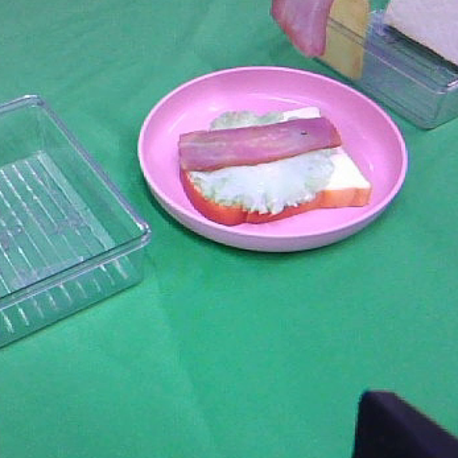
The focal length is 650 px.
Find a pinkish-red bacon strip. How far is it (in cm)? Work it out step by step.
Location: (265, 143)
Edge pixels: (180, 153), (338, 134)
Apparent size = √((338 − 180)² + (153 − 134)²) = 159 px
Actual size ≈ 12.7 cm
Distance from the camera = focal length × actual size / apparent size = 650 × 12.7 / 159 = 51.9 cm
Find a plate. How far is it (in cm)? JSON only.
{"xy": [261, 90], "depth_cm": 58.6}
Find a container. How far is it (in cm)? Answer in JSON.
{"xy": [31, 235], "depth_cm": 49.8}
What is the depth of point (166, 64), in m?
0.652
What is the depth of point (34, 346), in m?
0.431
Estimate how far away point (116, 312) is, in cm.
44.9
